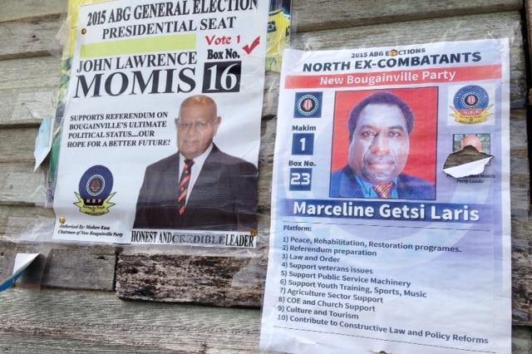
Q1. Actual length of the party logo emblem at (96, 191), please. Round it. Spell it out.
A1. Seven centimetres

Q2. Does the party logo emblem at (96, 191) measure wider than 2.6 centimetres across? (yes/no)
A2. Yes

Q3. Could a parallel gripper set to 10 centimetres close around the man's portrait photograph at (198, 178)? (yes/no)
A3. No

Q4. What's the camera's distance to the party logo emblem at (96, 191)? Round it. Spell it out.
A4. One hundred sixteen centimetres

